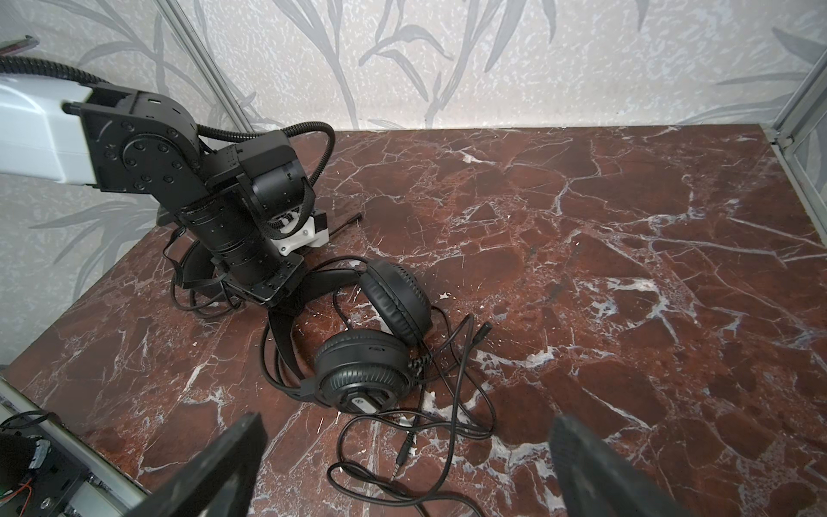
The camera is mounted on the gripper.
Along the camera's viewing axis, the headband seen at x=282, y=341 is 375mm out.
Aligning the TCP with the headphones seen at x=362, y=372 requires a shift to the left.
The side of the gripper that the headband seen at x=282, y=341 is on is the left.
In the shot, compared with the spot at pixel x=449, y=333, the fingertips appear lower.
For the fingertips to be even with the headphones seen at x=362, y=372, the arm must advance 124mm.
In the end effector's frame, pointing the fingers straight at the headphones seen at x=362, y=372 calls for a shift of 33mm left and 107mm down.
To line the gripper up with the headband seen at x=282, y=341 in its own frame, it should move 151mm left and 168mm down.
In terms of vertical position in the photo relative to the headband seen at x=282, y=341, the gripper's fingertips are further down.
